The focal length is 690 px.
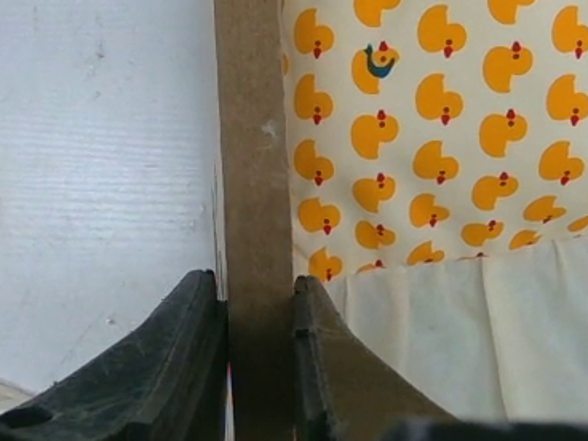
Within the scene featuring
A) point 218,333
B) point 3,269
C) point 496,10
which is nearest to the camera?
point 218,333

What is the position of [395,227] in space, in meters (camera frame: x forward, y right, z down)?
(0.252, 0.037, 0.003)

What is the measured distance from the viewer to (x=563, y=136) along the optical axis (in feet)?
0.769

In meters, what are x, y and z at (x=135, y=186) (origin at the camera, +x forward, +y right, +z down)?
(0.377, -0.087, -0.019)

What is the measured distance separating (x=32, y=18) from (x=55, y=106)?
50mm

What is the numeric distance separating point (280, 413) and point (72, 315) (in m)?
0.265

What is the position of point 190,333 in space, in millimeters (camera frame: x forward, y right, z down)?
(105, -16, 17)

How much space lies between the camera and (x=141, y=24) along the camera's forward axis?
0.380 meters

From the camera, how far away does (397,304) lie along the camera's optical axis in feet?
0.885

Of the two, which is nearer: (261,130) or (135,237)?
(261,130)

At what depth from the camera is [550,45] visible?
0.227 m

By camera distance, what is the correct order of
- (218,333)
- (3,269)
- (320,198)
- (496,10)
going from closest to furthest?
(218,333) < (496,10) < (320,198) < (3,269)

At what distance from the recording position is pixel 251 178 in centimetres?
12.6

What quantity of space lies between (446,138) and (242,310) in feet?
0.430

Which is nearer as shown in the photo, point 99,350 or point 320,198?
point 320,198

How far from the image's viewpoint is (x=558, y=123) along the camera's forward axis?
9.18 inches

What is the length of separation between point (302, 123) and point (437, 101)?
46 mm

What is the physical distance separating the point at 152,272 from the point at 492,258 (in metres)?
0.186

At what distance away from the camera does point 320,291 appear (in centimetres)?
12.9

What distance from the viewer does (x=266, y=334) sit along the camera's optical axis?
12.9 cm

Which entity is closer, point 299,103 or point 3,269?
point 299,103

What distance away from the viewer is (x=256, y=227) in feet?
0.415

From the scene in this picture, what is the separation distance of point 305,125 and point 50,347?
21.4 cm
